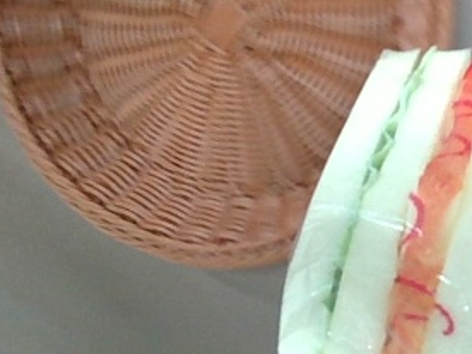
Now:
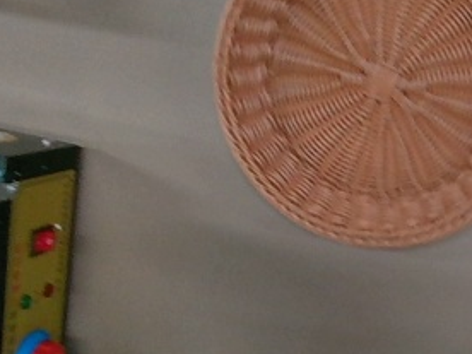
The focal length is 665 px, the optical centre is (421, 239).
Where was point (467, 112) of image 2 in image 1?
[326, 110]
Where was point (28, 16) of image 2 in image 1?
out of view
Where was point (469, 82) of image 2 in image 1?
[340, 70]
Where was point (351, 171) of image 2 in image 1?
[149, 132]
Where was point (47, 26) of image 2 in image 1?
out of view
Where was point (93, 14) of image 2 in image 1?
out of view
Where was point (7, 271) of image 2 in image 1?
out of view
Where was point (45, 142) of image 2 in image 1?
out of view
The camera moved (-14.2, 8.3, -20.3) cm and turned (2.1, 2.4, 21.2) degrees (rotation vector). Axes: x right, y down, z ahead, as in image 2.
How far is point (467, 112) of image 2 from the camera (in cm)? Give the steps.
In image 1: (326, 110)
Lens distortion: small
Without the rotation = (326, 110) rotated by (-2.1, -2.4, -21.2) degrees = (263, 182)
Parallax in x = 263 − 467 = -204 px
Pixels from centre = 263 − 421 = -158 px
Depth = (focal length × move right − pixels from centre × move ahead) ÷ parallax = (665 × (-14.2) − (-158) × (-20.3)) ÷ (-204) = (-9443 − 3207.4) ÷ (-204) = -12650.4 ÷ (-204) = 62.0 cm
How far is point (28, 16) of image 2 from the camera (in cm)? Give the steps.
In image 1: out of view, so can't triangulate
Depth ≈ 62.9 cm
